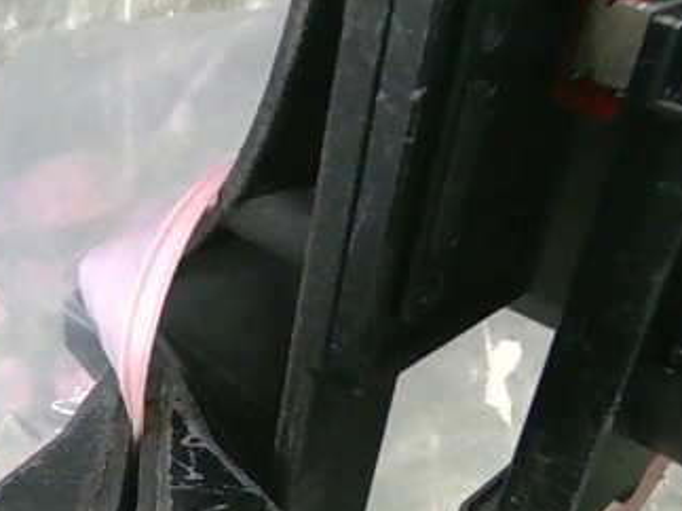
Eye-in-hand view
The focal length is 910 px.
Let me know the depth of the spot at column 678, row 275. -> 0.119 m
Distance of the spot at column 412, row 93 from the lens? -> 0.088 m
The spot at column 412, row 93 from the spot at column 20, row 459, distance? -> 0.415 m
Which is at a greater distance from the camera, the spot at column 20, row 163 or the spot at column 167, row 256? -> the spot at column 20, row 163
